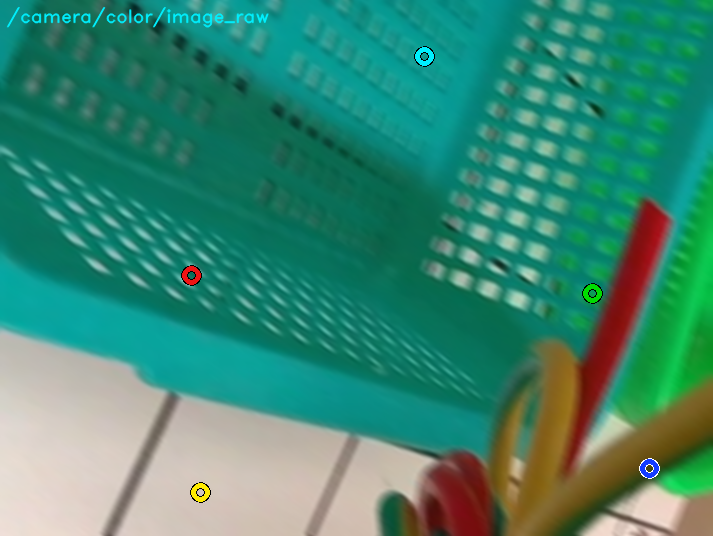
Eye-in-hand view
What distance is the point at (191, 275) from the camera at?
around 0.237 metres
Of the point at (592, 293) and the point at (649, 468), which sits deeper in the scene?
the point at (592, 293)
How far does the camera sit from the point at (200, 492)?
around 0.344 metres
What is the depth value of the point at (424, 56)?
around 0.361 metres
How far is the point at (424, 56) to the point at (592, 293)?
around 0.119 metres
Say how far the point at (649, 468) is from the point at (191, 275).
around 0.188 metres
